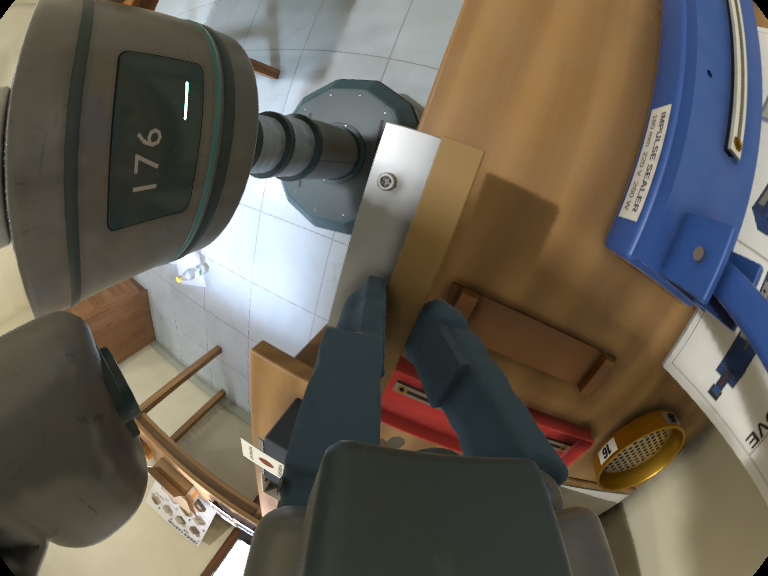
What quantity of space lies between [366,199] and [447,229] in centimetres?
4.3

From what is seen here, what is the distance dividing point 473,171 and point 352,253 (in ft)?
0.240

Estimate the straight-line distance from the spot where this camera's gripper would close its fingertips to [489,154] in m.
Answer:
0.127

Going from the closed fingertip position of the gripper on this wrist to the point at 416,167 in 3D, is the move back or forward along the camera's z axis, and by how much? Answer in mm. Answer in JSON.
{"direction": "back", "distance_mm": 30}

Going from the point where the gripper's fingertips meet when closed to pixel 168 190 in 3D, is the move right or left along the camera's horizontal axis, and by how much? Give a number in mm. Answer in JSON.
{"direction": "left", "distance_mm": 185}

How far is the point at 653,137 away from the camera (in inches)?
4.18

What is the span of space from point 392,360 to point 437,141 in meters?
0.112

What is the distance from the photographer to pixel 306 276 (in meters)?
1.218

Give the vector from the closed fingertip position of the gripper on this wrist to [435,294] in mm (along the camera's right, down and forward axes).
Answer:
(43, -4, 69)

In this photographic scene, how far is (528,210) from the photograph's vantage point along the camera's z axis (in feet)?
0.576

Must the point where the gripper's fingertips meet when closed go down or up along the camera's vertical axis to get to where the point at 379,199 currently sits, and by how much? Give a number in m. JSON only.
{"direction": "up", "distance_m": 0.052}

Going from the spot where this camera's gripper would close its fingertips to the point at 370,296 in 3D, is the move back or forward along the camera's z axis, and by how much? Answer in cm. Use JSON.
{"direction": "back", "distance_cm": 2.9}

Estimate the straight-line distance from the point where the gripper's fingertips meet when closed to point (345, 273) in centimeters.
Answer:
2.5

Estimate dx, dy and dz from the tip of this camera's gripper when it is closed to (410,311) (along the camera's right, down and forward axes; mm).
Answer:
(15, 2, -15)

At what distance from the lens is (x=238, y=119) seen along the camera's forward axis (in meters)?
0.227

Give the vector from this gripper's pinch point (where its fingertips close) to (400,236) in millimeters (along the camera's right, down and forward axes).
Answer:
(11, -34, -16)

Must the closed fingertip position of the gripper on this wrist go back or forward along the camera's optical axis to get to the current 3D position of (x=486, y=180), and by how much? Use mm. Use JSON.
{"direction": "forward", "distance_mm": 27}

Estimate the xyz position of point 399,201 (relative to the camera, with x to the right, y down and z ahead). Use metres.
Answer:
(0.007, -0.041, 0.129)

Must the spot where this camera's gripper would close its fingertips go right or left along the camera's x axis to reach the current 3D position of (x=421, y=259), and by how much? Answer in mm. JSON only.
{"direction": "right", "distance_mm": 19}

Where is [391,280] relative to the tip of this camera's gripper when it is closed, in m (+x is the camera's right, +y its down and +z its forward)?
(0.006, -0.013, -0.018)
